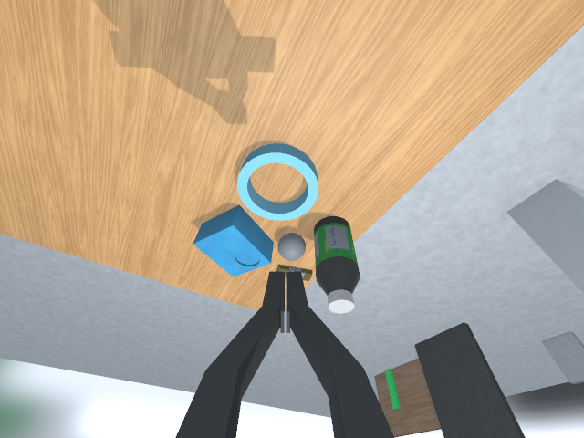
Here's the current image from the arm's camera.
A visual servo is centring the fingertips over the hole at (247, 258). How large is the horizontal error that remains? approximately 0.17m
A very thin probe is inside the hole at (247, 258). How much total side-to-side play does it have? approximately 0.04m
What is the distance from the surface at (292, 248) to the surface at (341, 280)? approximately 0.09m
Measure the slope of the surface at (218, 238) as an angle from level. approximately 1°
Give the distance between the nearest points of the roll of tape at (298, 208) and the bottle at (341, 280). approximately 0.04m
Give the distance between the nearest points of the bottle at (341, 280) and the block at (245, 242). approximately 0.07m
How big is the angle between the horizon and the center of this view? approximately 49°
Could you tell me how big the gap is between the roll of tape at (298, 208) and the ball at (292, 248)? approximately 0.04m
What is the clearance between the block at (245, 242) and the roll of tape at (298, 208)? approximately 0.02m
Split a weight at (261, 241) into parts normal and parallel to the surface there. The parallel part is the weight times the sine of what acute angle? approximately 90°
